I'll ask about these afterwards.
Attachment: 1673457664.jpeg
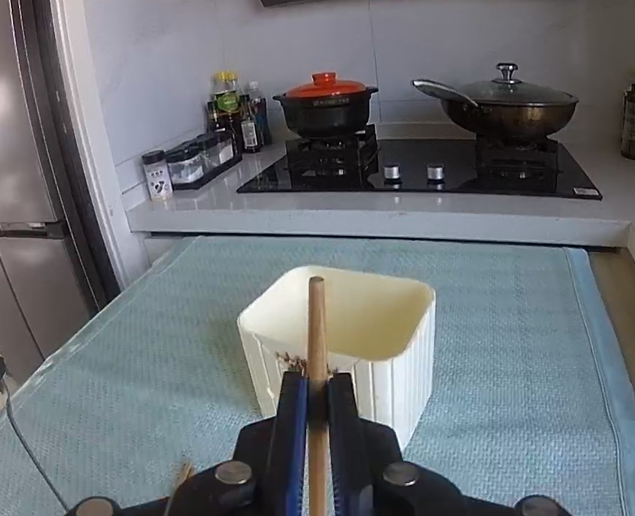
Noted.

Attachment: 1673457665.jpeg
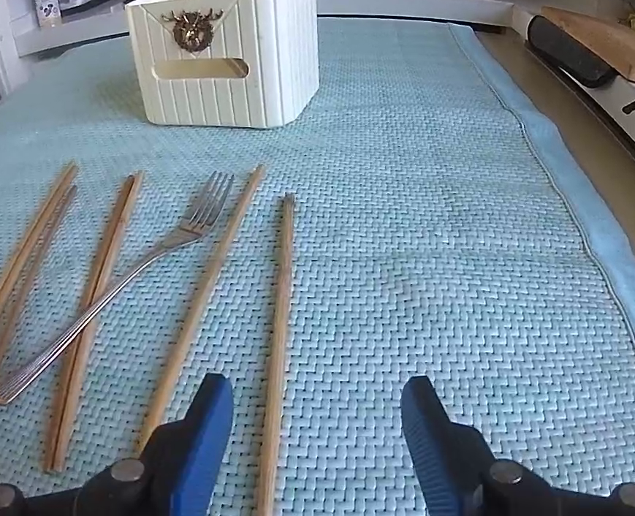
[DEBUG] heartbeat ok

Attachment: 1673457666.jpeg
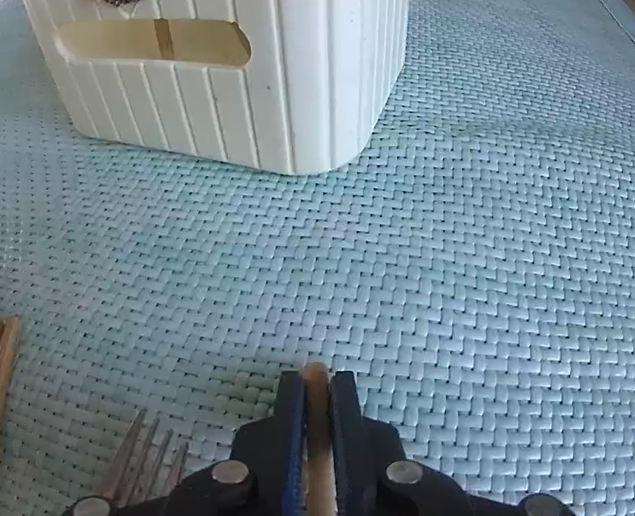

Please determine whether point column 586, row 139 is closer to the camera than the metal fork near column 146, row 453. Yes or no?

No

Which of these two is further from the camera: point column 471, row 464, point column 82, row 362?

Point column 82, row 362

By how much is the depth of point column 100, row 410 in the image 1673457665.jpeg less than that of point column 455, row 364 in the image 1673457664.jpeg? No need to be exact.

30 cm

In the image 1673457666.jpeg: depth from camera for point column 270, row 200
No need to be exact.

17 cm

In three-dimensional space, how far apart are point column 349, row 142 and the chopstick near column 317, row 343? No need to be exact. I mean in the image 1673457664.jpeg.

93 cm

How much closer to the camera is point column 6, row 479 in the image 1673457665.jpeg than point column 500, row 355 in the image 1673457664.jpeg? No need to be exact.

34 cm

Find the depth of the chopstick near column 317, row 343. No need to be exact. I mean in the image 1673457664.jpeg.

13 cm

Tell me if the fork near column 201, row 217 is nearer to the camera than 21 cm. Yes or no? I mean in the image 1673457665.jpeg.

No

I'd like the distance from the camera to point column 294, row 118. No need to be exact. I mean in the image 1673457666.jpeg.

15 cm

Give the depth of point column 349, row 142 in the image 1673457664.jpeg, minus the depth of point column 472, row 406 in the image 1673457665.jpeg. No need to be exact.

83 cm

